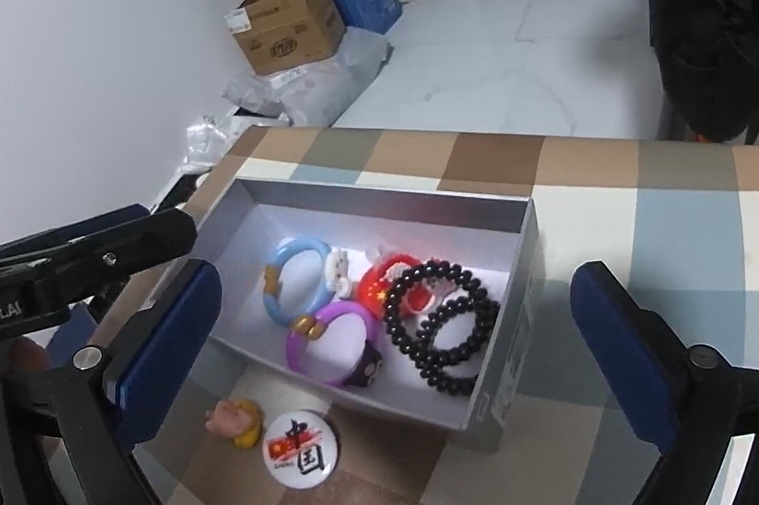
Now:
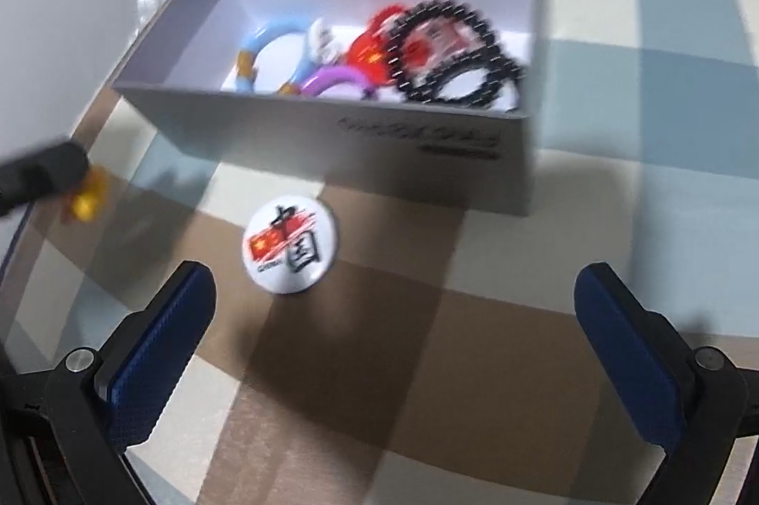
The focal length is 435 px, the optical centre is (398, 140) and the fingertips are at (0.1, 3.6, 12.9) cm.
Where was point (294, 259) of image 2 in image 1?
[303, 464]
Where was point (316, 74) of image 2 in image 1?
[330, 305]
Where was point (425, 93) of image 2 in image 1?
[417, 346]
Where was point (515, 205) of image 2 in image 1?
[484, 445]
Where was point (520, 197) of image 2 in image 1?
[488, 441]
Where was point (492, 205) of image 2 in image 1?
[466, 442]
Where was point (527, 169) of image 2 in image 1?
[495, 421]
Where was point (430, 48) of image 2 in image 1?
[429, 292]
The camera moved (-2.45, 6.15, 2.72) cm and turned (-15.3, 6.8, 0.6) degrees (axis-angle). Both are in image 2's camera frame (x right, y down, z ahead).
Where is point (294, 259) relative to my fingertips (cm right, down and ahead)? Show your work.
Same point in image 1: (303, 464)
Lens distortion: too large to triangulate
Estimated depth ≈ 16.3 cm
Right of the camera ≈ -4.1 cm
Down from the camera ≈ 4.6 cm
From the fingertips = (right, down, depth) − fingertips = (-4.1, 4.6, 16.3) − (0.1, 3.6, 12.9) = (-4.2, 1.0, 3.4) cm
Is that point where the fingertips would close? no
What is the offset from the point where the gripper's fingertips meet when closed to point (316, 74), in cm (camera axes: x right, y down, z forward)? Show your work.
Same point in image 1: (330, 305)
Lens distortion: too large to triangulate
Estimated depth ≈ 20.7 cm
Right of the camera = (x − centre x) × depth / focal length = (316 − 398) × 20.7 / 435 = -3.9 cm
Down from the camera = (y − centre y) × depth / focal length = (74 − 140) × 20.7 / 435 = -3.1 cm
From the fingertips = (right, down, depth) − fingertips = (-3.9, -3.1, 20.7) − (0.1, 3.6, 12.9) = (-4.0, -6.7, 7.8) cm
Is that point where the fingertips would close? no
